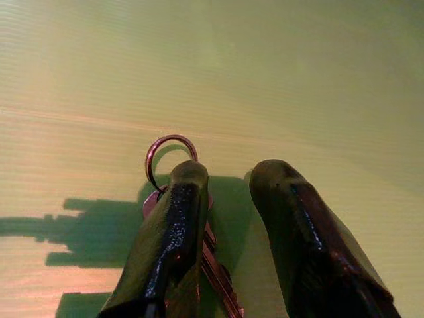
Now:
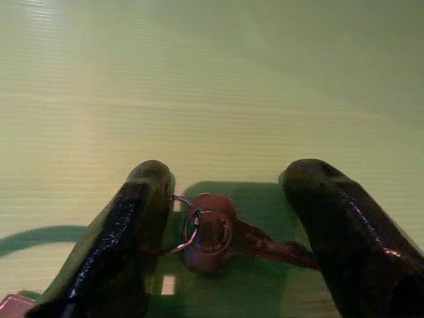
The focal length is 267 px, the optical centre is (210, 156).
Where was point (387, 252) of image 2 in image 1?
on the gripper
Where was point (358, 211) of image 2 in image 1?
on the gripper
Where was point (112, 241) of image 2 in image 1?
on the gripper
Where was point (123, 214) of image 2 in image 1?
on the gripper
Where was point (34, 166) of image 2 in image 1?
out of view
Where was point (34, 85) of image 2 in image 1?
out of view
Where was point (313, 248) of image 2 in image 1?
on the gripper
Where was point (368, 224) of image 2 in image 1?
on the gripper
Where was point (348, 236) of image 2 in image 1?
on the gripper
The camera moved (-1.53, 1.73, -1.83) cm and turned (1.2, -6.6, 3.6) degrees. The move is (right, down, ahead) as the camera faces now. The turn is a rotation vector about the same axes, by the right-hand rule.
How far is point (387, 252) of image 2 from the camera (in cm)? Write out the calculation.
In image 1: it moves with the camera, so can't triangulate
Depth by eye ~ 5.8 cm
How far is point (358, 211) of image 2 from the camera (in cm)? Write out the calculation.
In image 1: it moves with the camera, so can't triangulate
Depth by eye ~ 6.6 cm
